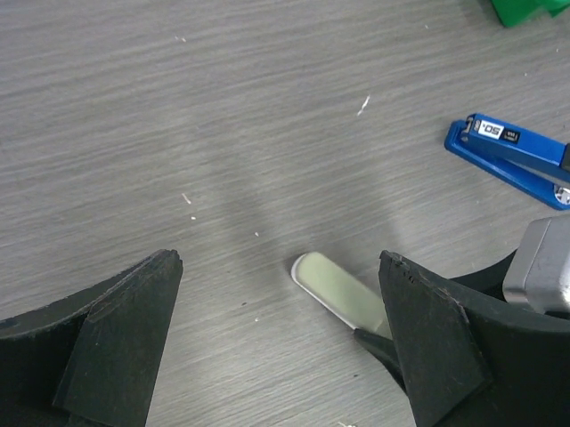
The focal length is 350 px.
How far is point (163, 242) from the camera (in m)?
0.291
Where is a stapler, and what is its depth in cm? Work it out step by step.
Pixel: (529, 160)
Opposite edges: (503, 180), (530, 130)
Size in the image = sqrt((530 - 503)^2 + (180 - 130)^2) = 57 px
Actual size ≈ 5.4 cm
Distance = focal length * actual size / size in the image = 350 * 5.4 / 57 = 33.2 cm
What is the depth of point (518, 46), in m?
0.367
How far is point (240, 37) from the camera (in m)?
0.320
